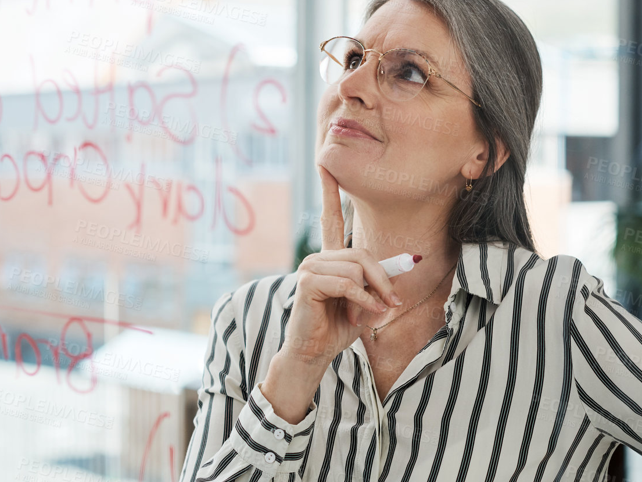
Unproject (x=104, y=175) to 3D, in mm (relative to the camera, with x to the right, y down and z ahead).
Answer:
(-451, -137, 1774)

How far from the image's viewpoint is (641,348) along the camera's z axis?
930 millimetres

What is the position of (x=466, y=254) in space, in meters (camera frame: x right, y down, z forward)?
(0.18, 0.02, 1.03)

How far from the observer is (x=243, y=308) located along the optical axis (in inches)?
43.3

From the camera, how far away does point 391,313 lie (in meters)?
1.10

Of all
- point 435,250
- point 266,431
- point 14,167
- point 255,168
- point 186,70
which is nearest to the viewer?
point 266,431

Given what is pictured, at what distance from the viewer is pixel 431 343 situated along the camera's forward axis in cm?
100

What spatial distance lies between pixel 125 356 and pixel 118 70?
0.63 meters

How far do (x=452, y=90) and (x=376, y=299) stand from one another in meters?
0.29

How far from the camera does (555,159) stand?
10.7 ft

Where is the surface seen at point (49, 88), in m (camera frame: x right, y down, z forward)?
(-0.55, -0.31, 1.73)

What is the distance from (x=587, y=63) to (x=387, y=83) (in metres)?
2.41

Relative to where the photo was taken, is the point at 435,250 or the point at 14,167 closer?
the point at 435,250

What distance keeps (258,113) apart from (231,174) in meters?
0.32

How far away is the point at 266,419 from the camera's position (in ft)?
3.02

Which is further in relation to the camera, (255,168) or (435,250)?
(255,168)

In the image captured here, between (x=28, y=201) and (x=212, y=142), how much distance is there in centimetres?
71

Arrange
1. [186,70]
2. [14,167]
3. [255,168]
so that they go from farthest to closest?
1. [255,168]
2. [186,70]
3. [14,167]

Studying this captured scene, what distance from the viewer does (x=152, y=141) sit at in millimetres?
2020

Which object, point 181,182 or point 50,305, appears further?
point 181,182

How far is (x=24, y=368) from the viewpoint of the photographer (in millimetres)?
1680

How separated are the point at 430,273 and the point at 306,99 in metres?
1.82

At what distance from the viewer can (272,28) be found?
2613 mm
